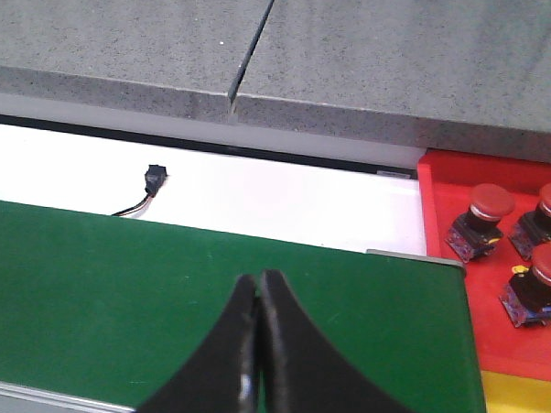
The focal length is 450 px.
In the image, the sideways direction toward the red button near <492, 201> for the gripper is right.
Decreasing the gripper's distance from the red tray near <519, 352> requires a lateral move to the right.
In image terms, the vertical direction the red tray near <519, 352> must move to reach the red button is up.
